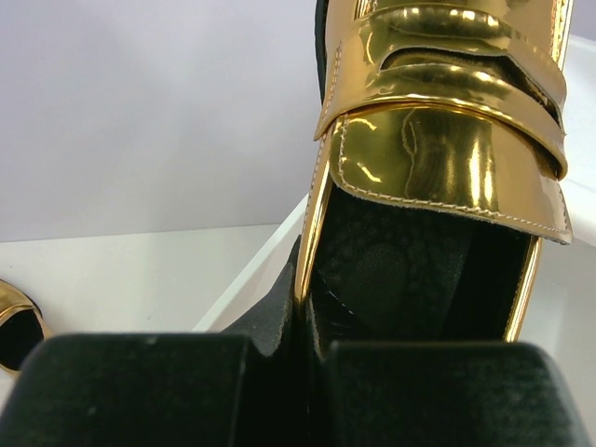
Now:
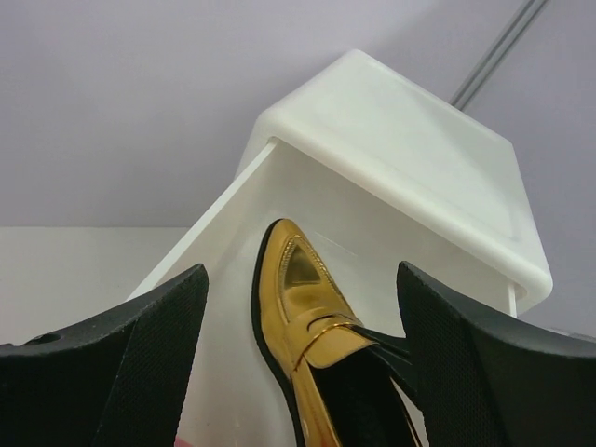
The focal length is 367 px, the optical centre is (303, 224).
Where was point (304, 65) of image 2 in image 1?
hidden
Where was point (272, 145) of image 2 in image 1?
hidden
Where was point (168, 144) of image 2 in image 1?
[273, 146]
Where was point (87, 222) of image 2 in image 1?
[214, 224]
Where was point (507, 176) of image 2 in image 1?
out of view
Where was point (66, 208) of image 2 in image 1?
[196, 214]
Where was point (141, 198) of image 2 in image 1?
[256, 199]
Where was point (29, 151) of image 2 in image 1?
[160, 169]
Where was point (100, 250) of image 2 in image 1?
[226, 250]
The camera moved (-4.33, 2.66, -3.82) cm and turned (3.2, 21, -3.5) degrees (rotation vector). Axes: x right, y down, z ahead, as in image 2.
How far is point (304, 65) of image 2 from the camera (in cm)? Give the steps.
Same point in image 1: hidden, so can't triangulate
Depth by eye ~ 63.6 cm
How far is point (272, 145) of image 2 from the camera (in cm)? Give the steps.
Same point in image 1: hidden, so can't triangulate
Depth by eye ~ 36.9 cm
